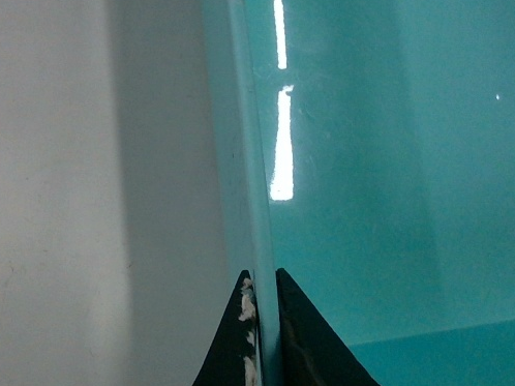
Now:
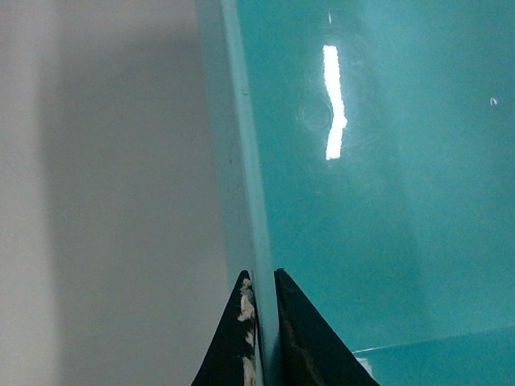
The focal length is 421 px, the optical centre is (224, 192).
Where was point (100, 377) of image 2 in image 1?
[111, 361]
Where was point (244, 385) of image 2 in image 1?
on the gripper
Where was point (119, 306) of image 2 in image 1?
[134, 274]
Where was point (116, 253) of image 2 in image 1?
[129, 205]
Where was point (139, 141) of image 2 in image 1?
[158, 60]
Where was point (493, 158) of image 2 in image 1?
out of view
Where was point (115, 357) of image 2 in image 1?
[129, 337]
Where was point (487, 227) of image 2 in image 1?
out of view
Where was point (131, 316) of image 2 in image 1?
[149, 286]
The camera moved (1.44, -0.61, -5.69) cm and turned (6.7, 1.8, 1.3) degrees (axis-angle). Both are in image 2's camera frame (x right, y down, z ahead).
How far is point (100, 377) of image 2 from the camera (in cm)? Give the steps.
Same point in image 1: (111, 361)
Lens distortion: small
Corrected for the turn = (111, 361) rotated by (-6.7, -1.8, -1.3) degrees = (94, 426)
Shift in y = 426 − 377 = 49 px
Pixels from centre = 426 − 192 = 234 px
Depth = (focal length × move down − pixels from centre × move ahead) / shift = (421 × (-0.61) − 234 × (-5.69)) / 49 = (-256.81 − (-1331.46)) / 49 = 1074.65 / 49 = 21.9 cm
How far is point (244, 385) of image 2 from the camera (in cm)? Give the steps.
Same point in image 1: it moves with the camera, so can't triangulate
Depth ≈ 6.5 cm
